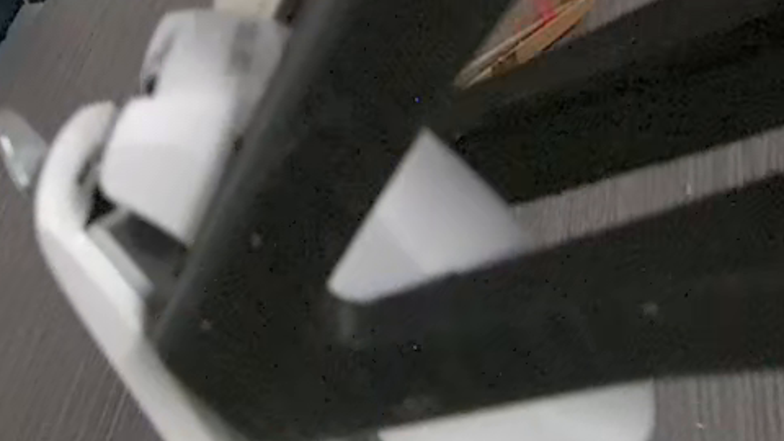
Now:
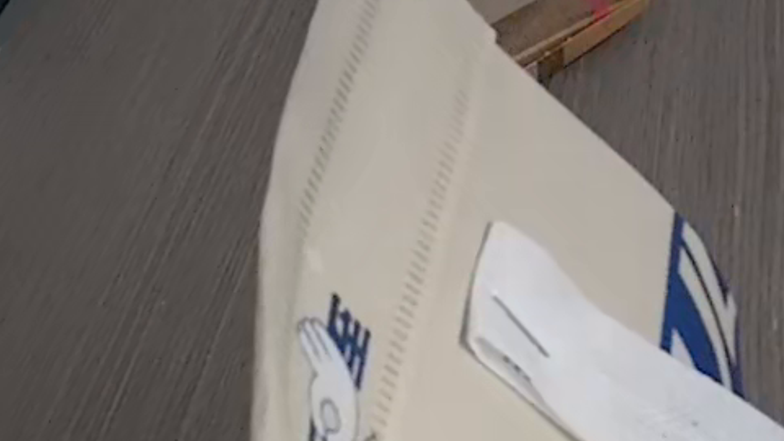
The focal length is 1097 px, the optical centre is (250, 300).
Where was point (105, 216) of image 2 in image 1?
hidden
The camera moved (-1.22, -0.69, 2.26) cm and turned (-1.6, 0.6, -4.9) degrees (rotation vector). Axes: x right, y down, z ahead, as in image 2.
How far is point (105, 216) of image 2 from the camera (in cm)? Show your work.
Same point in image 1: hidden, so can't triangulate
Estimated depth ≈ 52.9 cm
